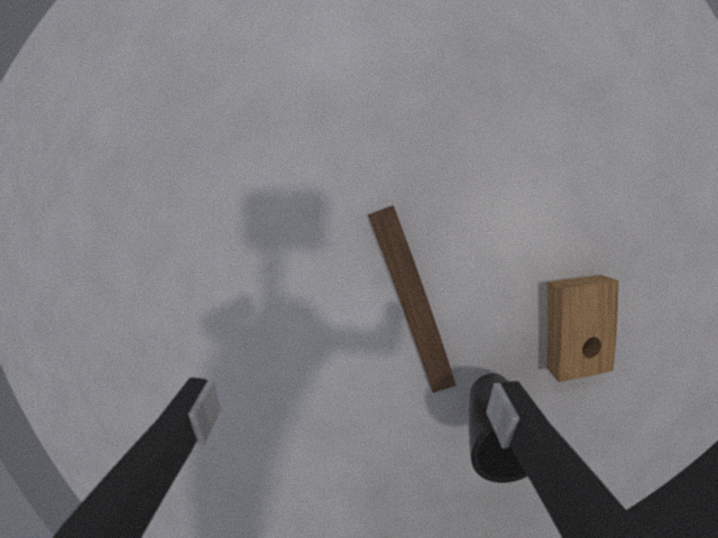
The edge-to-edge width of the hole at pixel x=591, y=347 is 1.7 cm.
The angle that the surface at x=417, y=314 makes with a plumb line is 90 deg.
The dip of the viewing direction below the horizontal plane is 79 deg.
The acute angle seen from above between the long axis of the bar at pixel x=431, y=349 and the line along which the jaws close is 68 deg.
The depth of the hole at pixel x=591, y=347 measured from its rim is 2.1 cm.
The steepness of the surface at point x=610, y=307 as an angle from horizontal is 0 deg.
